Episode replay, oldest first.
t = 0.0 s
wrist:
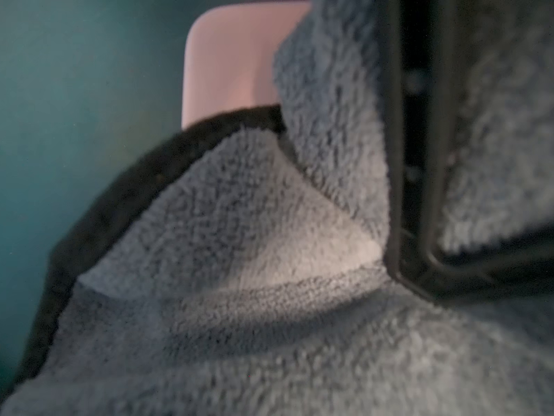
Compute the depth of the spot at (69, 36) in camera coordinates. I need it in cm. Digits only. 11.6
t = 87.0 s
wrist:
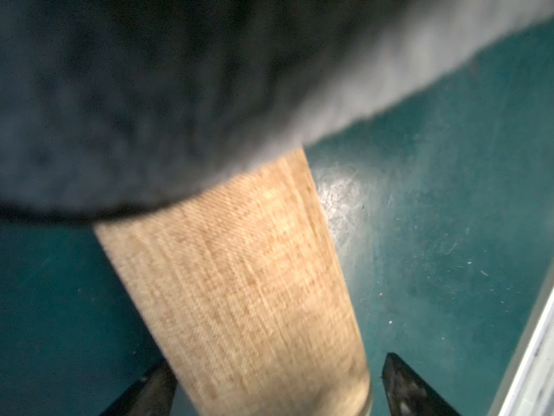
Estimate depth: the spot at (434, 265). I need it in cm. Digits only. 13.7
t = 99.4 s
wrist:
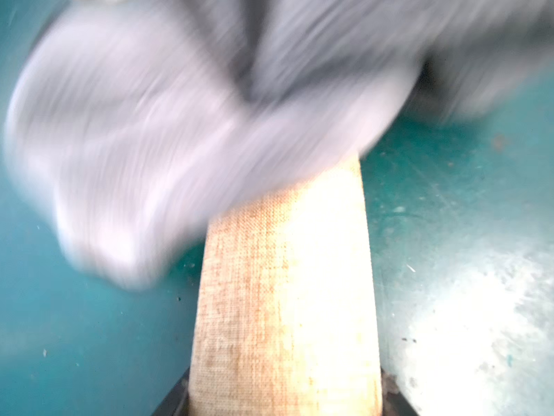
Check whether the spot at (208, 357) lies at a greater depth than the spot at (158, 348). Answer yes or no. no
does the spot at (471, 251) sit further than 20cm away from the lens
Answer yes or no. no
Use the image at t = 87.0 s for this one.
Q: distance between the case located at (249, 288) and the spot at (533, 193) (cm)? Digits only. 20.0
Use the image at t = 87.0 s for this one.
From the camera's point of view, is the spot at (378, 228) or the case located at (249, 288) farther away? spot at (378, 228)
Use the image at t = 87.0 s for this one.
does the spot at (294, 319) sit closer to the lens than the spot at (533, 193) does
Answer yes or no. yes
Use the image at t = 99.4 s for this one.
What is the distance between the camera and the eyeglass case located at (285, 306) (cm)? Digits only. 7.0
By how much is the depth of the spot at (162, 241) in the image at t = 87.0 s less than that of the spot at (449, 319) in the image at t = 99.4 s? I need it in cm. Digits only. 2.1
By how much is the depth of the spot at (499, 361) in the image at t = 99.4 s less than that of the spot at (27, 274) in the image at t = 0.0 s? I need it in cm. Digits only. 2.3
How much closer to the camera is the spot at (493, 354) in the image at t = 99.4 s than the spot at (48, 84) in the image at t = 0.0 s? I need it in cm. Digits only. 2.8
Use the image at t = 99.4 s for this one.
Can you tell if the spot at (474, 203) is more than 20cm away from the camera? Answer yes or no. no
